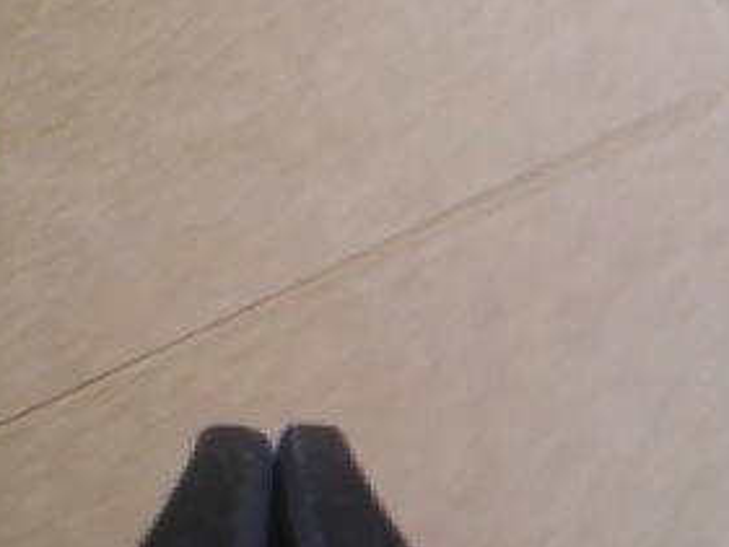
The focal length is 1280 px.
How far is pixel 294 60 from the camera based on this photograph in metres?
0.31

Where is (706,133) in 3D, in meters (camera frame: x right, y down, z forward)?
(0.079, -0.033, 0.304)

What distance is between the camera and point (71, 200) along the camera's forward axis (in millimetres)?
287

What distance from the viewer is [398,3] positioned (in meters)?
0.32

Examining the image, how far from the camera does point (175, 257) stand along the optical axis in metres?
0.28

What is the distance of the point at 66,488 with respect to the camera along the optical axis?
25.9cm

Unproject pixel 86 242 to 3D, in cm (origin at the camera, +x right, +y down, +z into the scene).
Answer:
(-6.1, -0.7, 28.0)

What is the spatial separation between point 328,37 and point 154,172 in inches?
2.20

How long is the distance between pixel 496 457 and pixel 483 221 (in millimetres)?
54

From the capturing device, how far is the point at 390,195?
0.958ft

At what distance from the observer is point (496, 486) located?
0.27 m

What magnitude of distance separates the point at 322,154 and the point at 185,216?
0.04 metres

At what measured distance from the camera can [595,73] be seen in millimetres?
309

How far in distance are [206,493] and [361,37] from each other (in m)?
0.22

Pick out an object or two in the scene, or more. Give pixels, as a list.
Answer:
- box (81, 9)
